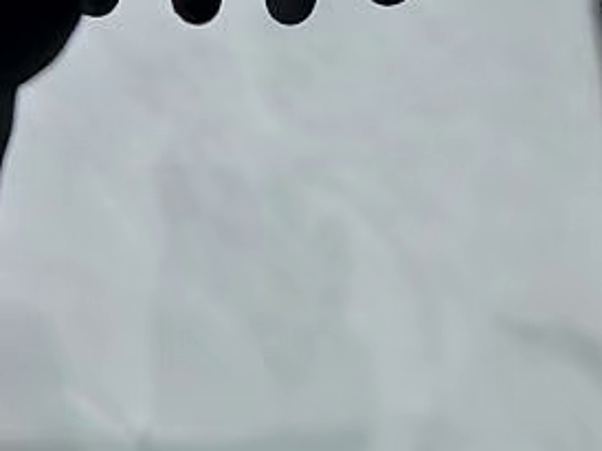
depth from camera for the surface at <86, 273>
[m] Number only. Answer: 0.241
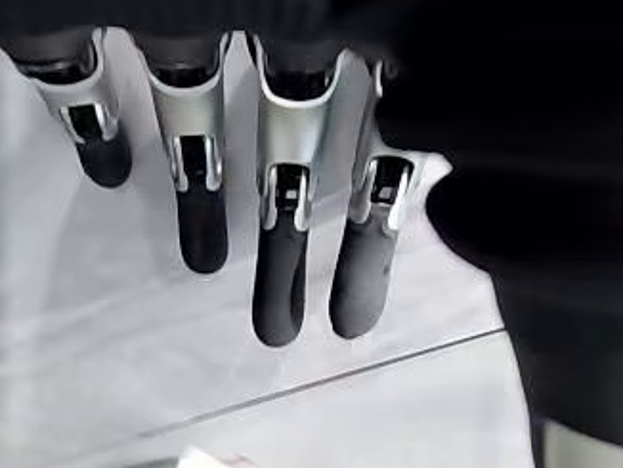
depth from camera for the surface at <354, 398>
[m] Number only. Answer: 0.285
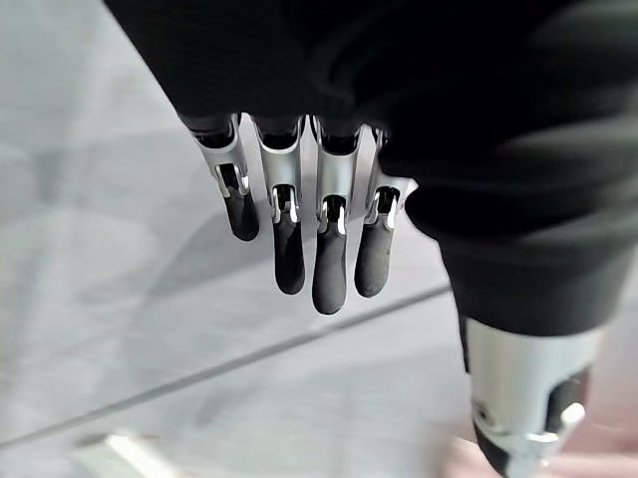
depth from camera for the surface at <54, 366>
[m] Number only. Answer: 0.345
